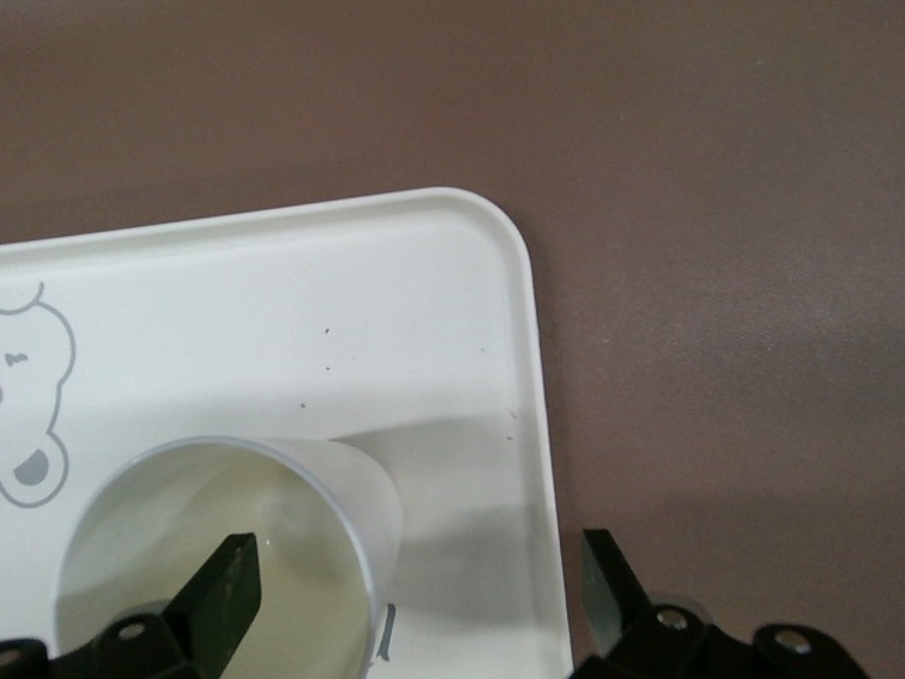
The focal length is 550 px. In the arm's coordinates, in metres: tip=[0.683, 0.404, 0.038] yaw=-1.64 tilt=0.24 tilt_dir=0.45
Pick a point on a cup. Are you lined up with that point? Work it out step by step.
Cup: pixel (334, 543)
Going straight down, the gripper lands at: (437, 514)
Error right in the image ≈ -0.038 m
Error up in the image ≈ -0.011 m
Image right, in the arm's axes = (cos(yaw), sin(yaw)) = (cos(-1.64), sin(-1.64)) = (-0.069, -0.998)
Image up, in the arm's axes = (-sin(yaw), cos(yaw)) = (0.998, -0.069)
Move = error right × image right + error up × image up = -0.038 × (-0.069, -0.998) + (-0.011) × (0.998, -0.069) = (-0.008, 0.039) m
Target = tip + move = (0.683, 0.404) + (-0.008, 0.039) = (0.675, 0.443) m
Distance to move = √((-0.008)² + 0.039²) = 0.040 m
Lined up (within 0.02 m)? 0.040 ≥ 0.02, so no
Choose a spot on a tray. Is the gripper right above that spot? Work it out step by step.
Tray: pixel (369, 324)
Going straight down, the gripper lands at: (437, 514)
Error right in the image ≈ -0.025 m
Error up in the image ≈ 0.070 m
Image right, in the arm's axes = (cos(yaw), sin(yaw)) = (cos(-1.64), sin(-1.64)) = (-0.069, -0.998)
Image up, in the arm's axes = (-sin(yaw), cos(yaw)) = (0.998, -0.069)
Move = error right × image right + error up × image up = -0.025 × (-0.069, -0.998) + 0.070 × (0.998, -0.069) = (0.072, 0.020) m
Target = tip + move = (0.683, 0.404) + (0.072, 0.020) = (0.755, 0.424) m
Distance to move = √(0.072² + 0.020²) = 0.075 m
Lined up (within 0.02 m)? 0.075 ≥ 0.02, so no
